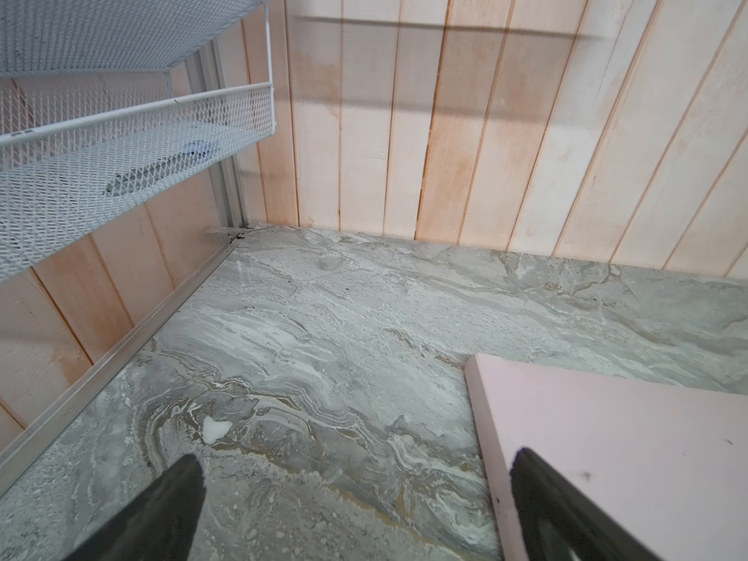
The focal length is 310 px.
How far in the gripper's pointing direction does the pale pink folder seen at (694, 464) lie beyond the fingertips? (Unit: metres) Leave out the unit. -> 0.076
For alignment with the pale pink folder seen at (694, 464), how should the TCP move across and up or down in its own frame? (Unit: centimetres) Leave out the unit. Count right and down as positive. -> (+23.1, +10.7)
